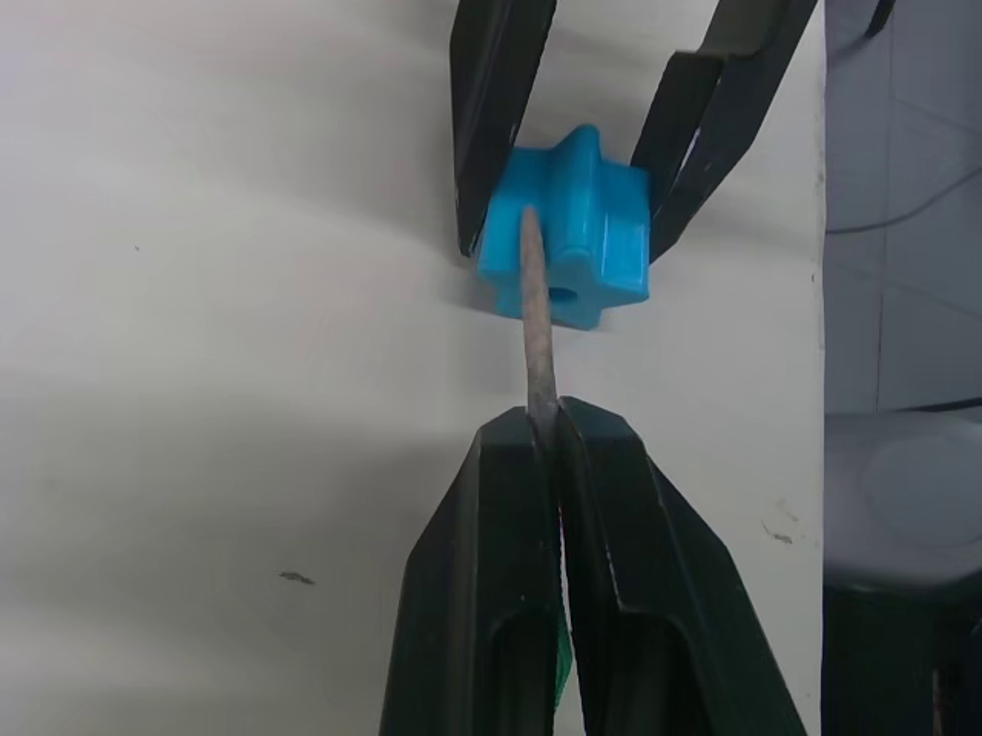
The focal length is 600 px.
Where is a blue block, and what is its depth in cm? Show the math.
Position in the image: (588, 198)
Edge pixels: (562, 322), (566, 136)
Size in pixels = sqrt((566 - 562)**2 + (322 - 136)**2) = 186 px
Actual size ~ 3.7 cm
Depth = focal length * actual size / size in pixels = 600 * 3.7 / 186 = 11.9 cm
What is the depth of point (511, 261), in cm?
11.6
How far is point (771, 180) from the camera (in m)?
0.160
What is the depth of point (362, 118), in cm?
14.3
